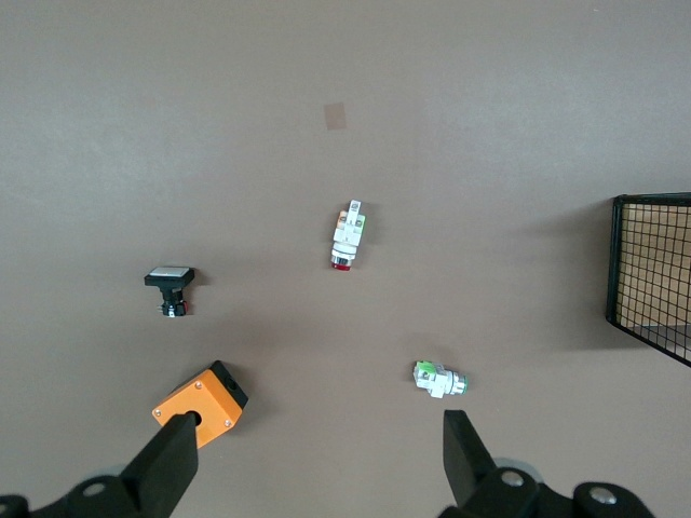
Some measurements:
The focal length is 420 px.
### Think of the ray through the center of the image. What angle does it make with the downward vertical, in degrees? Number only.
10

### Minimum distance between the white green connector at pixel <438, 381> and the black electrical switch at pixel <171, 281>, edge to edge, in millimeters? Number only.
294

